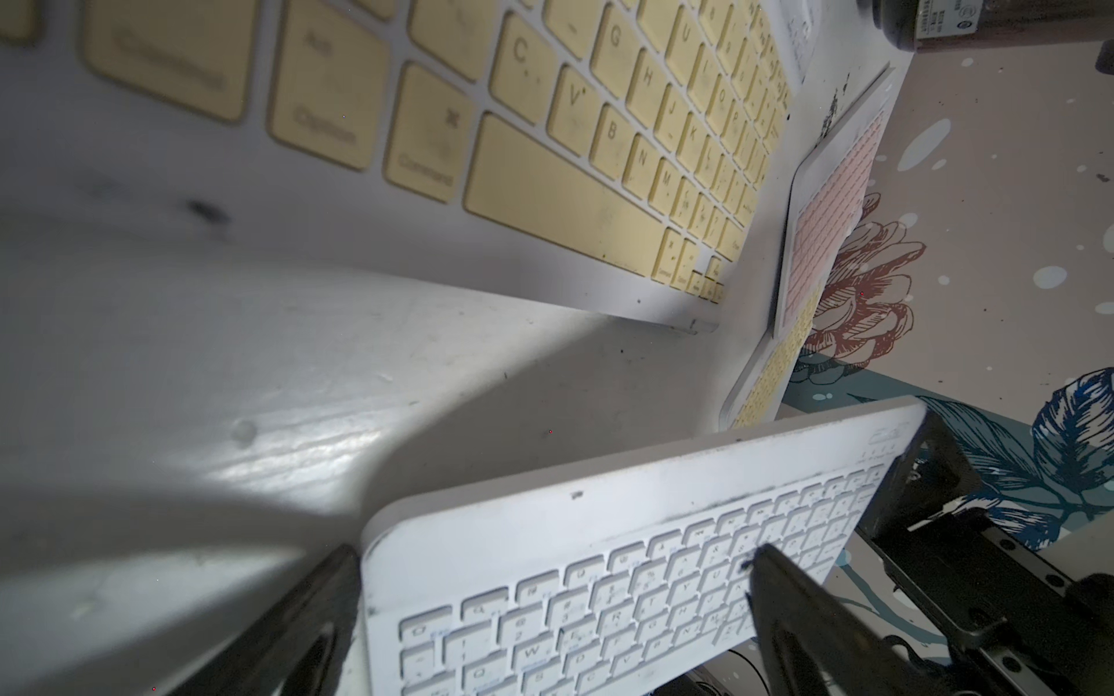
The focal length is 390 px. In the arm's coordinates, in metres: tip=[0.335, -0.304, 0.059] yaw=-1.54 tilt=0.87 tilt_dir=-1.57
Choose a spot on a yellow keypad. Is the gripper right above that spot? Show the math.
Yellow keypad: at (334, 61)
Going straight down, the gripper lands at: (518, 530)
Gap right in the picture ~ -0.015 m
Gap up in the picture ~ 0.096 m
Picture right, in the arm's axes = (cos(yaw), sin(yaw)) = (cos(-1.54), sin(-1.54)) = (0.031, -1.000)
Picture up, in the arm's axes = (-sin(yaw), cos(yaw)) = (1.000, 0.031)
Move = gap right * picture right + gap up * picture up = -0.015 * (0.031, -1.000) + 0.096 * (1.000, 0.031) = (0.096, 0.018) m
New position = tip + move = (0.335, -0.304) + (0.096, 0.018) = (0.431, -0.286) m
Distance to move = sqrt(0.096**2 + 0.018**2) = 0.098 m
Lined up (within 0.02 m)? 0.098 >= 0.02, so no
